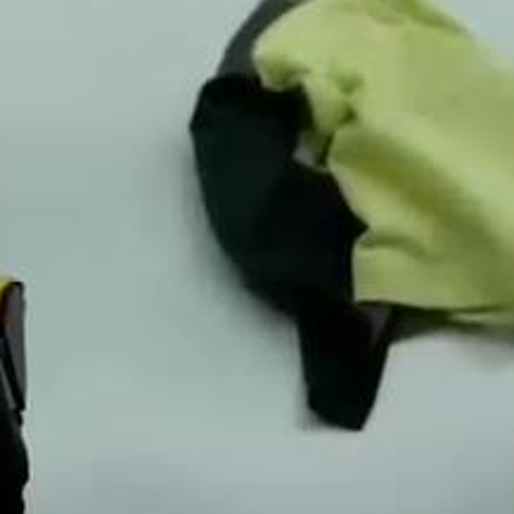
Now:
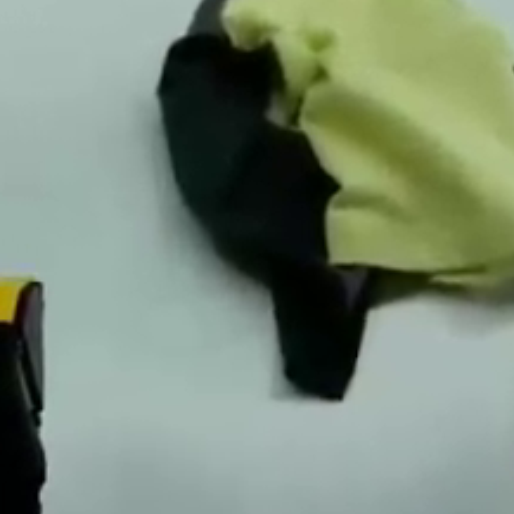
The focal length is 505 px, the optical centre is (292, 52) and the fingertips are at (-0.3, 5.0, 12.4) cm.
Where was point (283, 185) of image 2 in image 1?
[311, 225]
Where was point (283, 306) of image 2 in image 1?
[307, 339]
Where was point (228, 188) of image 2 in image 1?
[258, 225]
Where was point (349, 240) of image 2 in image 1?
[374, 278]
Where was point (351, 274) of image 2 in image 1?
[375, 311]
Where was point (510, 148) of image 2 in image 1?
out of view
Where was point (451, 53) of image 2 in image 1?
[474, 96]
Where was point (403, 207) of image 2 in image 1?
[428, 247]
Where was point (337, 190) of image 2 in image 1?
[364, 231]
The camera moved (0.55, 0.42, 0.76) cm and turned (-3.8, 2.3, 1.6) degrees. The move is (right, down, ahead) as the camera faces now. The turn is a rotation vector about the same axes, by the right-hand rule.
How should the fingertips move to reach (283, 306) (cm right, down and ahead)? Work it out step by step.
In image 1: (307, 339)
Lens distortion: too large to triangulate
Estimated depth ≈ 18.2 cm
Right of the camera ≈ -0.4 cm
Down from the camera ≈ 10.1 cm
From the fingertips = (right, down, depth) - fingertips = (-0.4, 10.1, 18.2) - (-0.3, 5.0, 12.4) = (-0.1, 5.1, 5.8) cm
Between the fingers? no
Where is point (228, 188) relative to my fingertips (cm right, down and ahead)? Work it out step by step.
In image 1: (258, 225)
Lens distortion: small
With the camera's turn undone = (258, 225) rotated by (3.8, -2.3, -1.6) degrees = (243, 190)
Parallax in x = 243 - 228 = 15 px
Pixels from centre = 243 - 292 = -49 px
Depth = (focal length × move right - pixels from centre × move ahead) / parallax = (505 × 0.55 - (-49) × 0.76) / 15 = (277.75 - (-37.24)) / 15 = 314.99 / 15 = 21.0 cm
Right of the camera ≈ -2.8 cm
Down from the camera ≈ 5.8 cm
From the fingertips = (right, down, depth) - fingertips = (-2.8, 5.8, 21.0) - (-0.3, 5.0, 12.4) = (-2.5, 0.8, 8.6) cm
Between the fingers? no
